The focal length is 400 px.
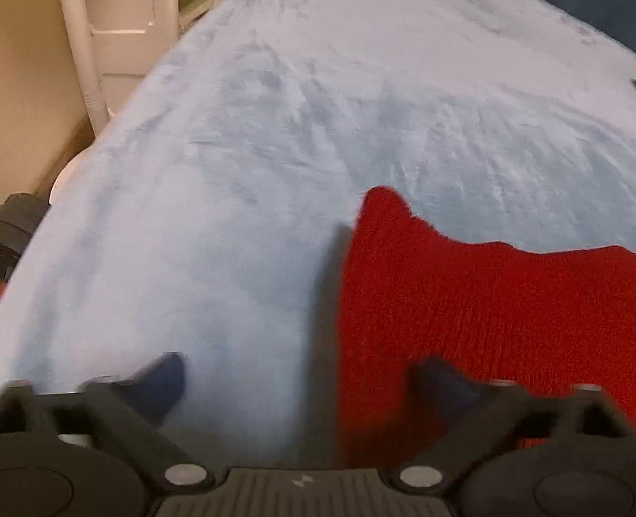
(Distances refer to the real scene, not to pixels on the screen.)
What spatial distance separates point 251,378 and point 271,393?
0.012 m

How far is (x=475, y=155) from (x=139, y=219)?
26.9 cm

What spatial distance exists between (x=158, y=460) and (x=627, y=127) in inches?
27.74

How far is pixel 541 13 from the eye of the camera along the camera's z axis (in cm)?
70.8

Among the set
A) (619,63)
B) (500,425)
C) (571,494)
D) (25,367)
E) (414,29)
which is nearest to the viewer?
(571,494)

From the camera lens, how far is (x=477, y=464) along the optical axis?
6.4 centimetres

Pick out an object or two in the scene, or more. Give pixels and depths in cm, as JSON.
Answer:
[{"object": "red knit garment", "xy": [505, 321], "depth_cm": 18.6}, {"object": "pale blue bed", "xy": [296, 128], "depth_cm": 28.8}]

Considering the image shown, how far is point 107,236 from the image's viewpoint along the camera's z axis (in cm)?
21.5

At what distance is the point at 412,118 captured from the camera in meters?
0.329

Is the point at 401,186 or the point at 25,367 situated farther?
the point at 401,186

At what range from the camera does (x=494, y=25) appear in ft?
1.857

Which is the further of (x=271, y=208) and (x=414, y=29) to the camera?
(x=414, y=29)

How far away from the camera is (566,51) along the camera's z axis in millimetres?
593

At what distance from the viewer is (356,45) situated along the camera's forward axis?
0.395m

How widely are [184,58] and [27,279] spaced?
249 millimetres

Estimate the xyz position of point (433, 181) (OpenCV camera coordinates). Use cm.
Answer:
(8.6, -5.7, 28.5)

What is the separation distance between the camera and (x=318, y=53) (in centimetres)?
36.7

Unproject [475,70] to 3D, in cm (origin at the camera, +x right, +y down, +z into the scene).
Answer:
(19.6, -23.3, 42.9)
